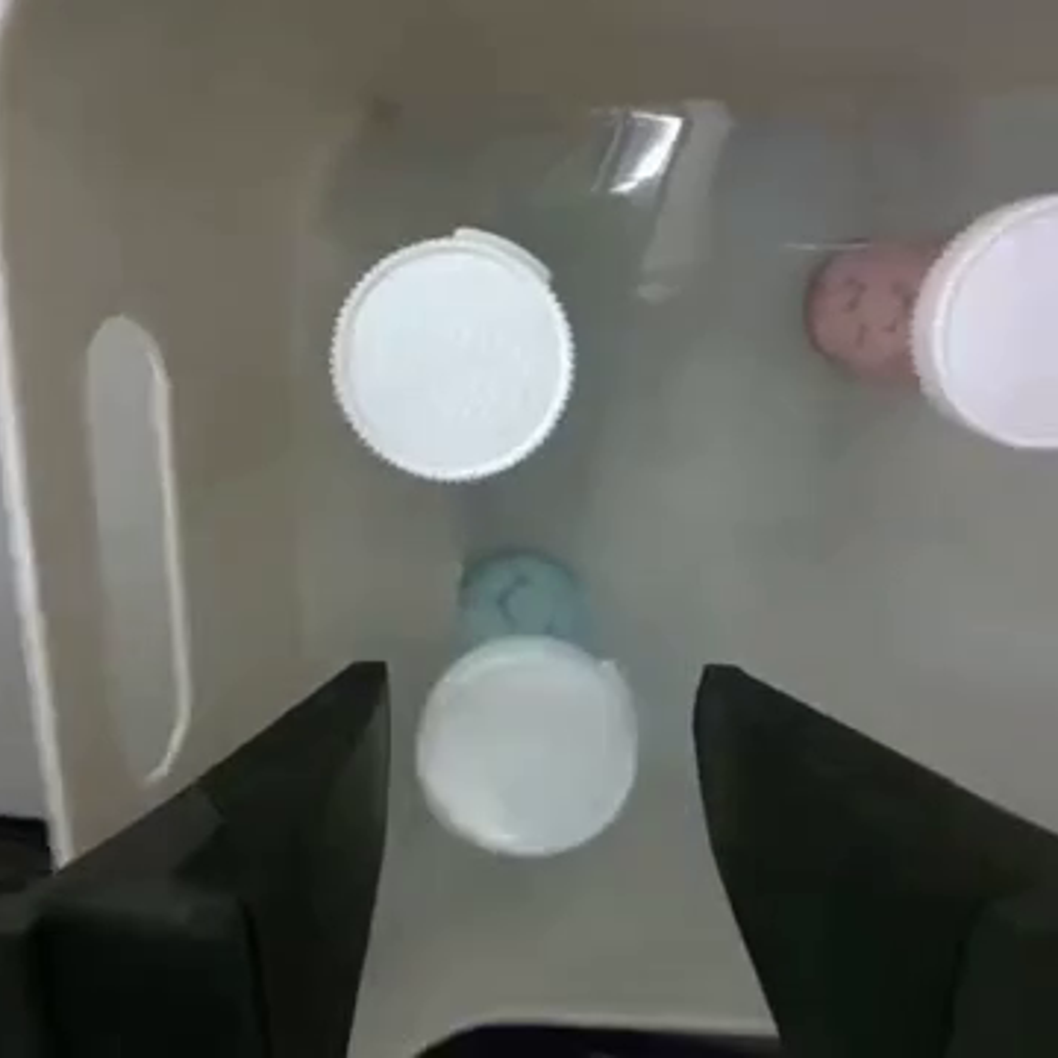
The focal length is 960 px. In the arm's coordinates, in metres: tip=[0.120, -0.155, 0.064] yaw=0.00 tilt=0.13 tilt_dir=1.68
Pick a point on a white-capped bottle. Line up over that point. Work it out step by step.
White-capped bottle: at (524, 745)
Spot straight below the gripper: (537, 656)
Gap right in the image ≈ -0.002 m
Gap up in the image ≈ -0.011 m
Image right, in the arm's axes = (cos(yaw), sin(yaw)) = (cos(0.00), sin(0.00)) = (1.000, 0.000)
Image up, in the arm's axes = (-sin(yaw), cos(yaw)) = (0.000, 1.000)
Move = gap right · image right + gap up · image up = -0.002 · (1.000, 0.000) + (-0.011) · (0.000, 1.000) = (-0.002, -0.011) m
Target = tip + move = (0.120, -0.155) + (-0.002, -0.011) = (0.118, -0.166) m
Length of the move = √((-0.002)² + (-0.011)²) = 0.011 m
Lined up already (within 0.02 m)? 0.011 < 0.02, so yes
